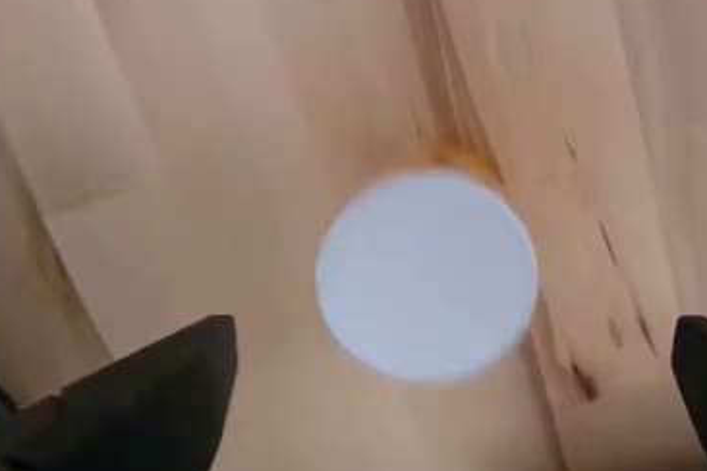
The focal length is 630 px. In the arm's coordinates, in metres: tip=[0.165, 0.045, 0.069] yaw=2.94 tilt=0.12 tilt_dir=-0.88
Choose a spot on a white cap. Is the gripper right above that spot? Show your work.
White cap: pixel (427, 255)
Spot straight below the gripper: (463, 307)
Error right in the image: about -0.007 m
Error up in the image: about 0.011 m
Image right, in the arm's axes = (cos(yaw), sin(yaw)) = (cos(2.94), sin(2.94)) = (-0.980, 0.200)
Image up, in the arm's axes = (-sin(yaw), cos(yaw)) = (-0.200, -0.980)
Move = error right * image right + error up * image up = -0.007 * (-0.980, 0.200) + 0.011 * (-0.200, -0.980) = (0.005, -0.012) m
Target = tip + move = (0.165, 0.045) + (0.005, -0.012) = (0.170, 0.033) m
Distance to move = sqrt(0.005^2 + (-0.012)^2) = 0.013 m
Lined up (within 0.02 m)? 0.013 < 0.02, so yes
